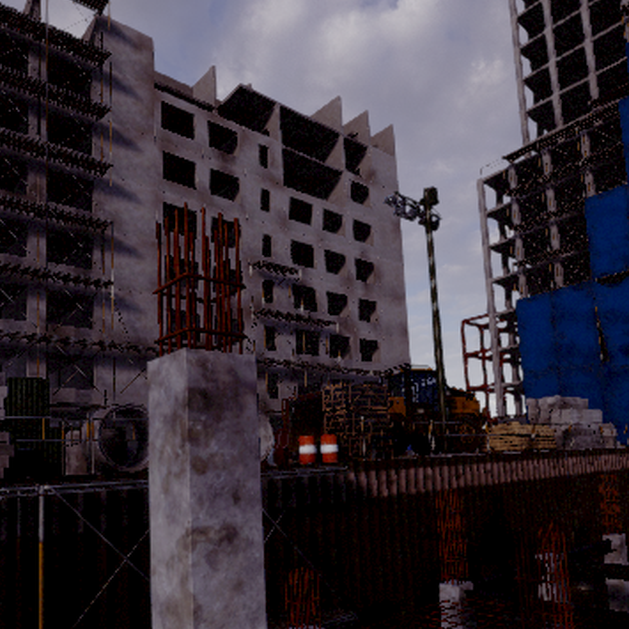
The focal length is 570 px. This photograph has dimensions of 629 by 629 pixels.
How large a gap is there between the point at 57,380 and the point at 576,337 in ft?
152

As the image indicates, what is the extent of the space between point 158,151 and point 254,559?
44221 mm

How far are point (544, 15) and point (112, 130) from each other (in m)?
53.3

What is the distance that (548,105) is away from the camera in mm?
69174

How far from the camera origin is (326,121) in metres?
61.6

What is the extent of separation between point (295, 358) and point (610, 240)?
31613 millimetres

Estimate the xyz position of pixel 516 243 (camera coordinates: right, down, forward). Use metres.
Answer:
(22.12, -7.34, 63.35)

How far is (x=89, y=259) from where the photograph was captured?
40.8 metres

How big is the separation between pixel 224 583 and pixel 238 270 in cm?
235

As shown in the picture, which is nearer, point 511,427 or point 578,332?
point 511,427

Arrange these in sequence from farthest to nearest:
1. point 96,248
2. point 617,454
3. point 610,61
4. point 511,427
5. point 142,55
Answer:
1. point 610,61
2. point 142,55
3. point 96,248
4. point 617,454
5. point 511,427

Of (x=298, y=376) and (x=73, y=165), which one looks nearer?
(x=73, y=165)

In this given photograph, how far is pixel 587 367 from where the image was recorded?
175ft

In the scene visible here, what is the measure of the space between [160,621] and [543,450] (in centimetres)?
2602

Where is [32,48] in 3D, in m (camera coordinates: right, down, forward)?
(-18.14, -16.76, 40.07)

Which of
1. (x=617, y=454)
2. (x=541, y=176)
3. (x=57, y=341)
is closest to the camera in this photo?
(x=617, y=454)

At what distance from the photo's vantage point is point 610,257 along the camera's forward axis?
2114 inches

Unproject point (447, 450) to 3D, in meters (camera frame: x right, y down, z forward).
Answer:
(5.38, 5.55, 22.19)

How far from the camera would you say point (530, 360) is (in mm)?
57815

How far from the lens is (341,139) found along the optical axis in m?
59.5

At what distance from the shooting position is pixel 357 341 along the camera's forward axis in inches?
2132

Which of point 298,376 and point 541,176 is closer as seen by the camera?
point 298,376

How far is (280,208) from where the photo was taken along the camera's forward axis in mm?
51531
